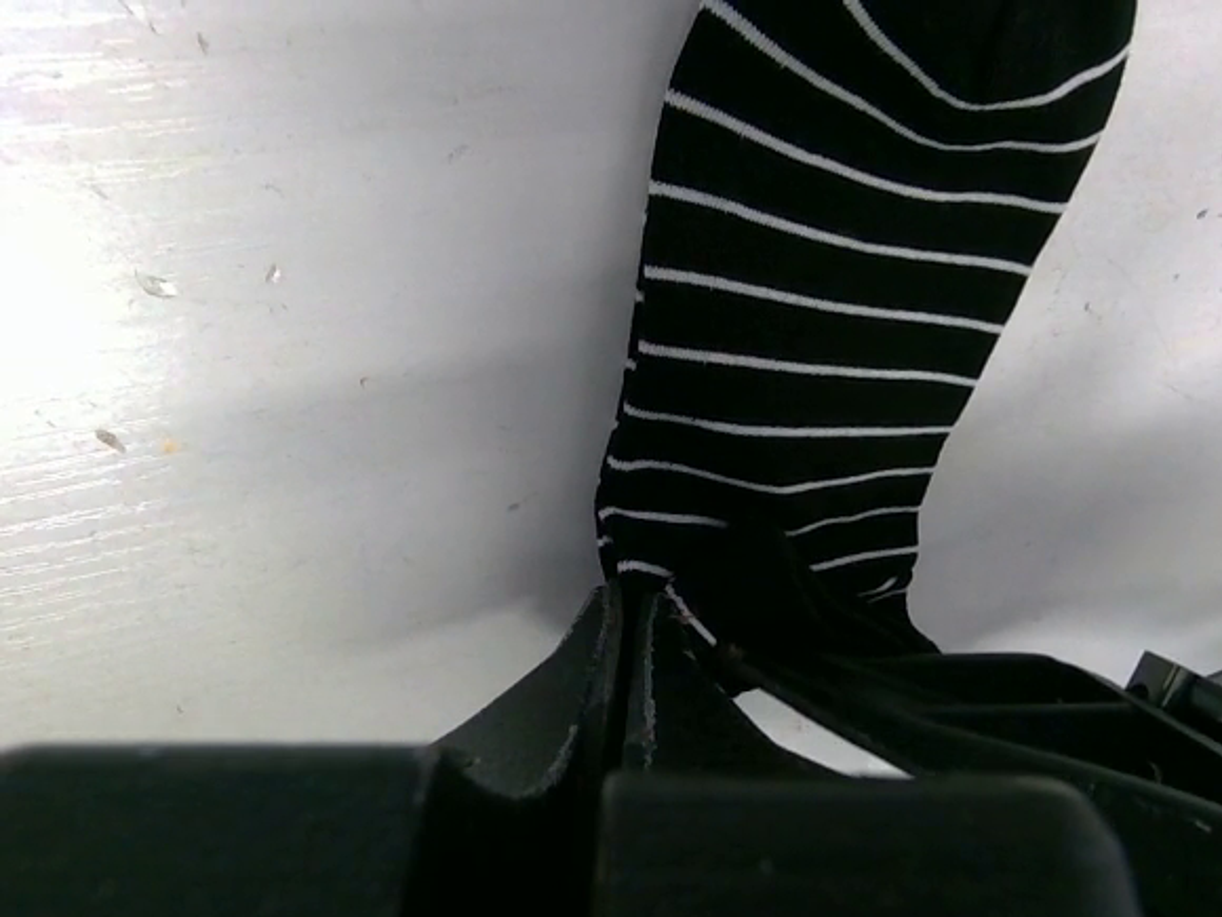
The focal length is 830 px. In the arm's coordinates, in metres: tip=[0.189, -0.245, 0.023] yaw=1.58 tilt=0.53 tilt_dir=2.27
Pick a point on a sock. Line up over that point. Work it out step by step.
Sock: at (869, 167)
Where the gripper would land: (619, 579)
Error right in the picture ~ 0.046 m
Error up in the picture ~ 0.072 m
Picture right, in the arm's axes = (cos(yaw), sin(yaw)) = (cos(1.58), sin(1.58)) = (-0.009, 1.000)
Picture up, in the arm's axes = (-sin(yaw), cos(yaw)) = (-1.000, -0.009)
Move = error right * picture right + error up * picture up = 0.046 * (-0.009, 1.000) + 0.072 * (-1.000, -0.009) = (-0.072, 0.045) m
Goal = tip + move = (0.189, -0.245) + (-0.072, 0.045) = (0.117, -0.200) m
Distance to move = sqrt((-0.072)**2 + 0.045**2) = 0.085 m
Lined up to begin with (within 0.02 m)? 0.085 >= 0.02, so no
